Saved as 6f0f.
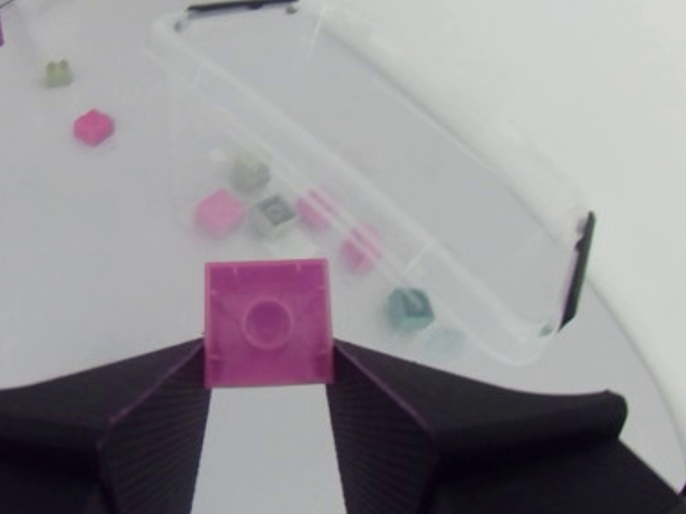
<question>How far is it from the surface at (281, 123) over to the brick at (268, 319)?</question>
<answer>~11 centimeters</answer>
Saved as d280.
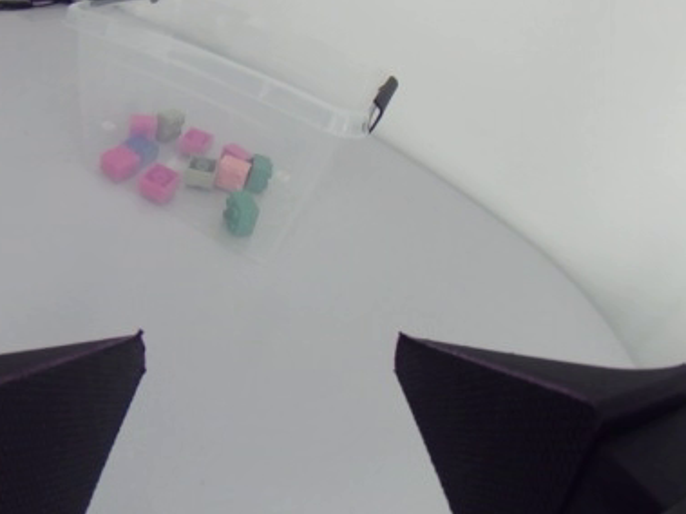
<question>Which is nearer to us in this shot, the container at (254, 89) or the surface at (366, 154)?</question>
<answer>the container at (254, 89)</answer>
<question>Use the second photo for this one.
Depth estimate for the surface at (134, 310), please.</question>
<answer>~29 centimeters</answer>
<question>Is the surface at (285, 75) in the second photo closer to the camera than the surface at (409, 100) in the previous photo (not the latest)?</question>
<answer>no</answer>
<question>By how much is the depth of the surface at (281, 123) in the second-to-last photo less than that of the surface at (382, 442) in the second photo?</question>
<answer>13 centimeters</answer>
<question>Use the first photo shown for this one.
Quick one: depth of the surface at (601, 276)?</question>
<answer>~52 centimeters</answer>
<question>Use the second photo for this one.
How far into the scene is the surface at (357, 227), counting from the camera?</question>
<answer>~49 centimeters</answer>
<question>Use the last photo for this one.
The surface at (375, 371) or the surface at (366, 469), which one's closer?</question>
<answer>the surface at (366, 469)</answer>
